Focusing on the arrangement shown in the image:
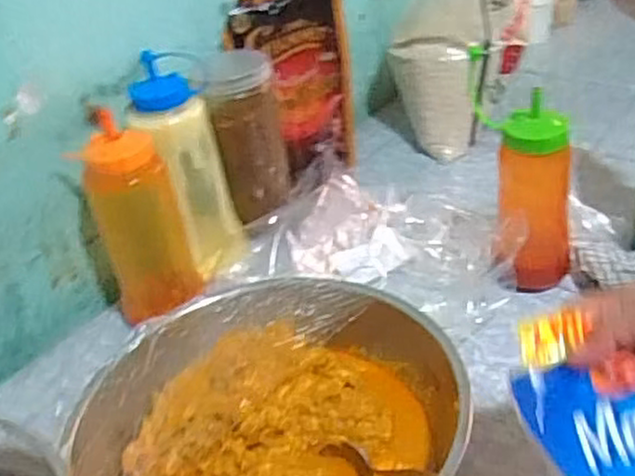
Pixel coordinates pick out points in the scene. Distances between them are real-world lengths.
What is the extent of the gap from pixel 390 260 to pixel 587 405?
0.380 meters

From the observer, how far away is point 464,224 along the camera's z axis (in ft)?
2.487

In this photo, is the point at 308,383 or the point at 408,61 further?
the point at 408,61

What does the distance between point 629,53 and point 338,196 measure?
25.19 inches

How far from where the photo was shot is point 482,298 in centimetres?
69.1

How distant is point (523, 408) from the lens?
40.9 centimetres

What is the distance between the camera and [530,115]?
2.139ft

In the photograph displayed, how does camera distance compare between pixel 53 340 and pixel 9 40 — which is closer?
pixel 9 40

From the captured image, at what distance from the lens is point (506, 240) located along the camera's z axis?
64.8cm

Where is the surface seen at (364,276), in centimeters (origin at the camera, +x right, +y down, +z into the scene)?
(5.0, 4.1, 76.0)

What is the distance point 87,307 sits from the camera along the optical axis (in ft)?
2.638

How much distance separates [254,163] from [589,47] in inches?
27.34

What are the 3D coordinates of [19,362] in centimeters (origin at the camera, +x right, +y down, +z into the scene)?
(-30.5, 12.7, 75.1)

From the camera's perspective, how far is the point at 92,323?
2.578ft

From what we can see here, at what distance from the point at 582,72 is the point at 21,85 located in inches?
32.70

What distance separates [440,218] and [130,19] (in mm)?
382

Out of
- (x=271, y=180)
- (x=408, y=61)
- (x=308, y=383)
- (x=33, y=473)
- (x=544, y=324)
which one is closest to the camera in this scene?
(x=544, y=324)

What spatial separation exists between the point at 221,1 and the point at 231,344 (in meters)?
0.424

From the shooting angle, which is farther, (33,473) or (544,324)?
(33,473)

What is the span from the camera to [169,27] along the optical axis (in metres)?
0.776

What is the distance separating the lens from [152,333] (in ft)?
2.008

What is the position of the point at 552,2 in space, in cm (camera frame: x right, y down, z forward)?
(41.9, -42.0, 126.3)

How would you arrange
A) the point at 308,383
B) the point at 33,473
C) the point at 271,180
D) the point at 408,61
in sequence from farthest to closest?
the point at 408,61 → the point at 271,180 → the point at 308,383 → the point at 33,473
